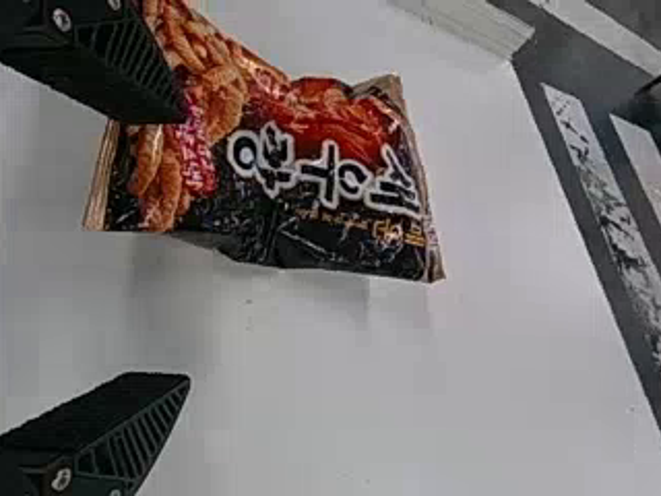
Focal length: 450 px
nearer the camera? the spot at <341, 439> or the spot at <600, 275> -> spot at <341, 439>
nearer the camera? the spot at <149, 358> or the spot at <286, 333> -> spot at <149, 358>
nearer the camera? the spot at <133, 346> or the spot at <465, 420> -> spot at <133, 346>
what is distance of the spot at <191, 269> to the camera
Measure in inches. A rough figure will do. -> 10
